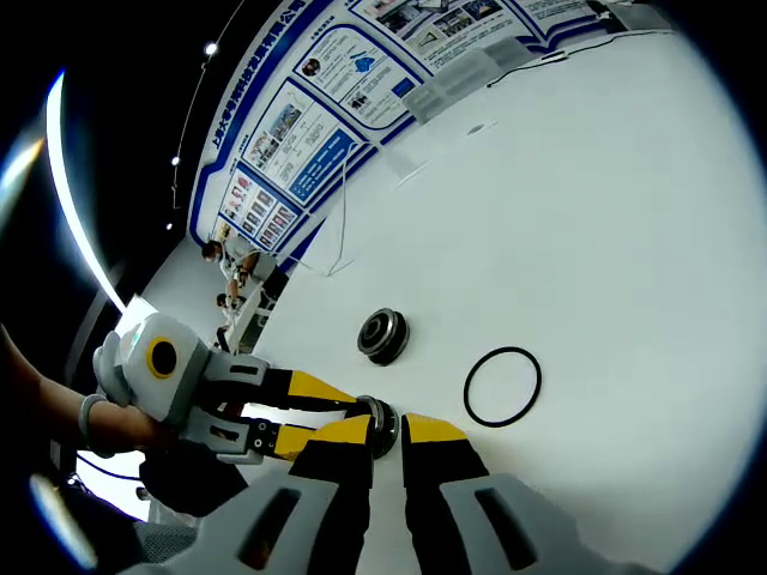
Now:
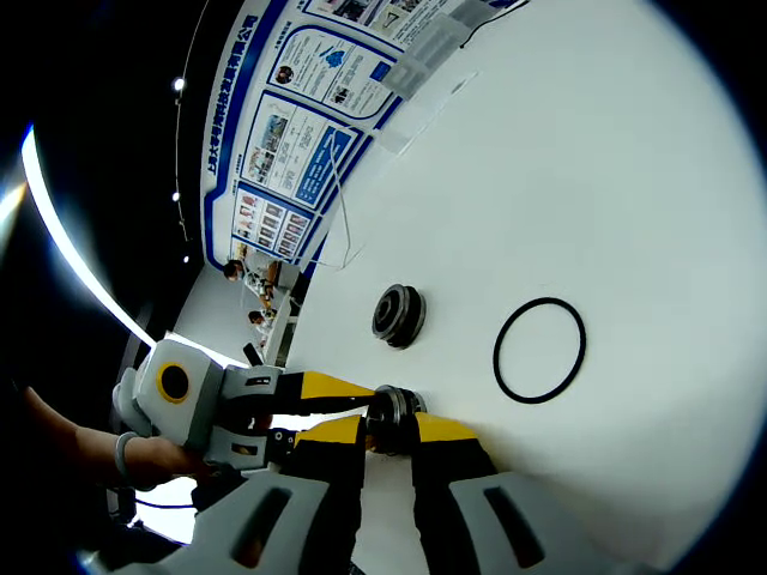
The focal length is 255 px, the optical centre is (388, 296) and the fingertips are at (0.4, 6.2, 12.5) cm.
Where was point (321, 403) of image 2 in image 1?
[305, 401]
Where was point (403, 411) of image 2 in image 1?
[381, 420]
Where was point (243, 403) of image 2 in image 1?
[224, 387]
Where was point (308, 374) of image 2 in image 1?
[296, 373]
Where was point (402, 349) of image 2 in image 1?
[382, 365]
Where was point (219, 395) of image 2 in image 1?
[201, 376]
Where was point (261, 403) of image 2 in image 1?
[243, 390]
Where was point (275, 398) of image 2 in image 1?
[259, 389]
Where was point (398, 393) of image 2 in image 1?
[377, 404]
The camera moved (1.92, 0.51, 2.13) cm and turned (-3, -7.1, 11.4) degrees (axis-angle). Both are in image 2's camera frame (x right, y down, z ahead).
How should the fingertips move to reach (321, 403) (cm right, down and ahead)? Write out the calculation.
In image 1: (305, 401)
Lens distortion: small
With the camera's turn undone = (305, 401) rotated by (3, 7.1, -11.4) degrees = (360, 394)
Shift in x = 360 - 321 = 39 px
Pixels from centre = 360 - 388 = -28 px
Depth = (focal length * move right - pixels from centre * move ahead) / shift = (255 * 1.92 - (-28) * 2.13) / 39 = (489.6 - (-59.64)) / 39 = 549.24 / 39 = 14.1 cm
Right of the camera ~ -4.0 cm
Down from the camera ~ 6.5 cm
From the fingertips = (right, down, depth) - fingertips = (-4.0, 6.5, 14.1) - (0.4, 6.2, 12.5) = (-4.4, 0.3, 1.6) cm
Between the fingers? no
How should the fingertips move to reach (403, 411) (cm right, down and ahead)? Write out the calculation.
In image 1: (381, 420)
Lens distortion: small
With the camera's turn undone = (381, 420) rotated by (3, 7.1, -11.4) degrees = (435, 401)
Shift in x = 435 - 403 = 32 px
Pixels from centre = 435 - 388 = 47 px
Depth = (focal length * move right - pixels from centre * move ahead) / shift = (255 * 1.92 - 47 * 2.13) / 32 = (489.6 - 100.11) / 32 = 389.49 / 32 = 12.2 cm
Right of the camera ~ 0.8 cm
Down from the camera ~ 5.9 cm
From the fingertips = (right, down, depth) - fingertips = (0.8, 5.9, 12.2) - (0.4, 6.2, 12.5) = (0.4, -0.3, -0.3) cm
Between the fingers? yes
